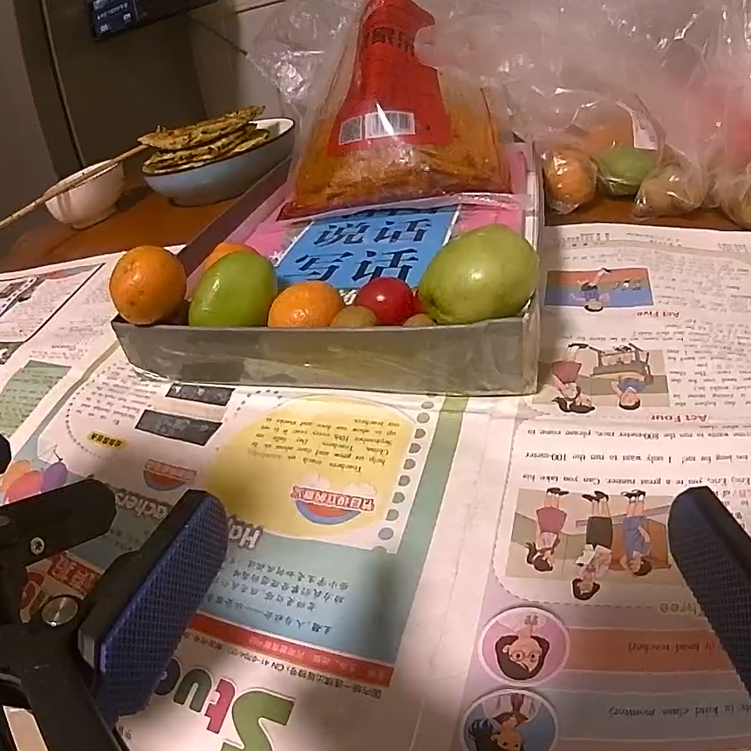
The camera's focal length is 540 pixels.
Q1. If this photo were rotated 180 degrees, would the green fruit near 483,273 end up to the right or left of the large orange near 304,304?
A1. Left

Q2. Moving a pointer rightward across the image, is the green fruit near 483,273 reached after the large orange near 304,304?
A2. Yes

